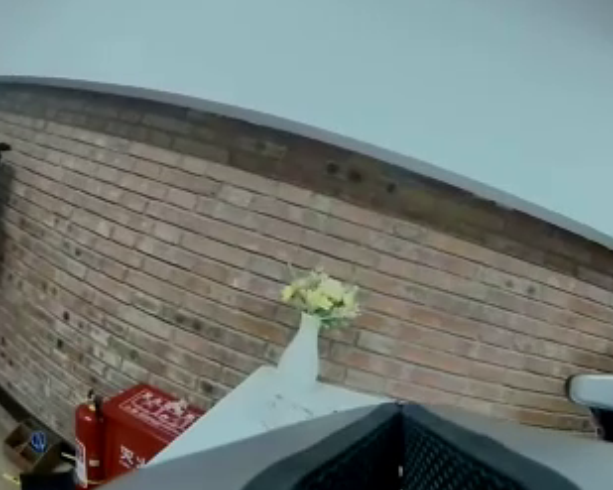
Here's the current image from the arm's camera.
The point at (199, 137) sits 101 cm from the camera.
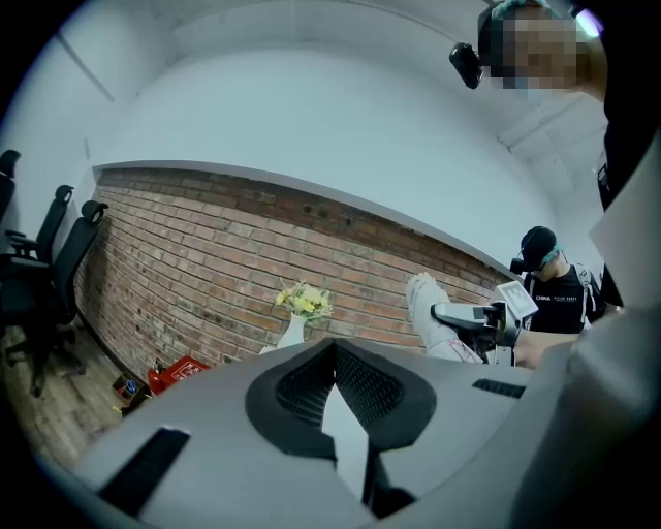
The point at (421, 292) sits 23 cm from the camera.
